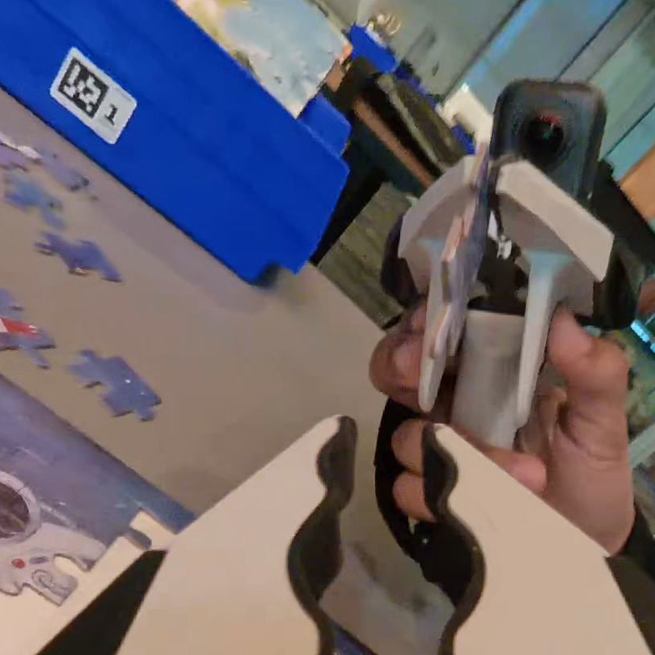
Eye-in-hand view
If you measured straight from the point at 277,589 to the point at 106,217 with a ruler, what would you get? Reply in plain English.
It's about 0.359 metres.
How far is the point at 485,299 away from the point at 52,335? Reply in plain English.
Somewhere around 0.176 metres.
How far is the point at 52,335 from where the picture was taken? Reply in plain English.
Somewhere near 0.289 metres.
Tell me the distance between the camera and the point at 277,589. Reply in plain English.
Somewhere near 0.083 metres.
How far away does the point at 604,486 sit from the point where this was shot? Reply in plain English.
Around 0.237 metres.
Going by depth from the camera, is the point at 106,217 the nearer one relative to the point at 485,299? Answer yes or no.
no
